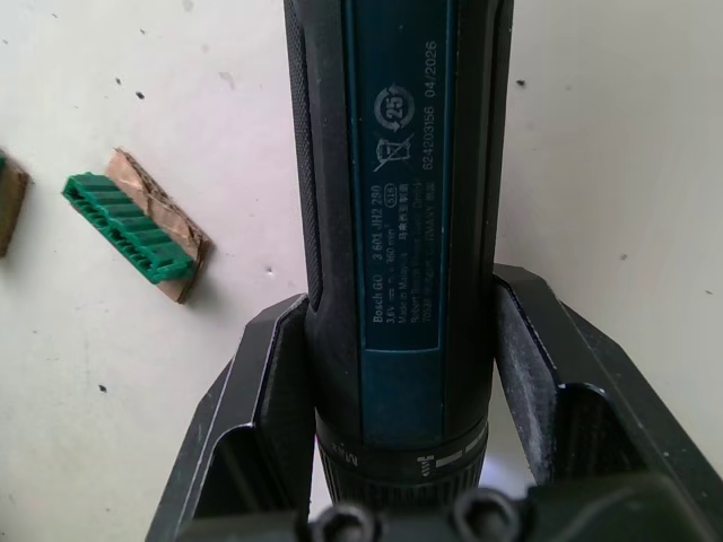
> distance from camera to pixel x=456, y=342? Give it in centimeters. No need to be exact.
7
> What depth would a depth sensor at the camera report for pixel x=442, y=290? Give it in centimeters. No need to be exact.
7
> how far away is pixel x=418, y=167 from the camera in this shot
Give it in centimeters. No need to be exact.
6
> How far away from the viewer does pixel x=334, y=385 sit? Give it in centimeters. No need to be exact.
8
